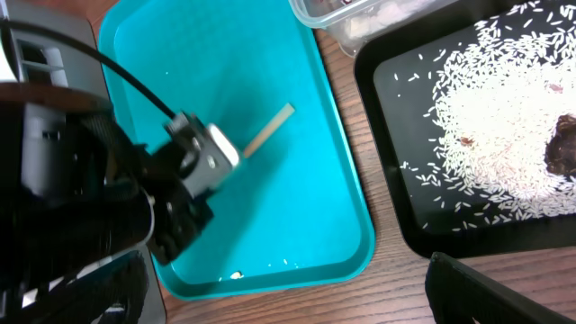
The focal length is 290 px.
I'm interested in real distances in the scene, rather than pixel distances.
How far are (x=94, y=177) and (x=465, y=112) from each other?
0.929 feet

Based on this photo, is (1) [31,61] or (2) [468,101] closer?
(2) [468,101]

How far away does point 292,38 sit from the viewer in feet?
1.012

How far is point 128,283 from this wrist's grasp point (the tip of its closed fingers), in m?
0.047

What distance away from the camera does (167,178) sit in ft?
0.803

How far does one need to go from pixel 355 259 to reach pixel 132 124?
35.1 centimetres

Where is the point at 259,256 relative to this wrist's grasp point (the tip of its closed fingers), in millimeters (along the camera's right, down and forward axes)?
(-30, 77, 248)

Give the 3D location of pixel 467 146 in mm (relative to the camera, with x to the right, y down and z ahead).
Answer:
(155, -12, 247)

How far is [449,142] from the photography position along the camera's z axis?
0.253 metres

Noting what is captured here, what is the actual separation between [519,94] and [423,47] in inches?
3.33

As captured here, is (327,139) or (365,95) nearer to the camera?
(365,95)

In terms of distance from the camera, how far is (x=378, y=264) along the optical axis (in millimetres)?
288

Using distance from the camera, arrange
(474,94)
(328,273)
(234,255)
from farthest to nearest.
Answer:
(234,255)
(328,273)
(474,94)

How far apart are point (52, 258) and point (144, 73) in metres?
0.296

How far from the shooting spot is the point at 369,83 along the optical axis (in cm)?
27.5

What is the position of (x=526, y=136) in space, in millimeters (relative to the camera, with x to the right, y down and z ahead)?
(190, -19, 229)

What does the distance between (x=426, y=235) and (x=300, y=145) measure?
149 mm

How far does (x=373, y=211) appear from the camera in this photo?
0.286 metres

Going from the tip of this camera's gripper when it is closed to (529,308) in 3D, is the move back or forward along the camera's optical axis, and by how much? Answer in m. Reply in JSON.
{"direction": "back", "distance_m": 0.035}

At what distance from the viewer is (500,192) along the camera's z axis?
0.239 metres

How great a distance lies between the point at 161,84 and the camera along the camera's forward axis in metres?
0.390

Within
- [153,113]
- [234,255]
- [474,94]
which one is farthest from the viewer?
[153,113]

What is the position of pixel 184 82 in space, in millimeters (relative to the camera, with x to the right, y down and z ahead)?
(-130, -100, 373)

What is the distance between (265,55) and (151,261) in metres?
0.331

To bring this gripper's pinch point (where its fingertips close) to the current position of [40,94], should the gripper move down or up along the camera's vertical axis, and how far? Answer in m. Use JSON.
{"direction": "up", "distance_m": 0.072}

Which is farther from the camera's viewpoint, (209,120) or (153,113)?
(153,113)

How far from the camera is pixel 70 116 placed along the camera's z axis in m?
0.154
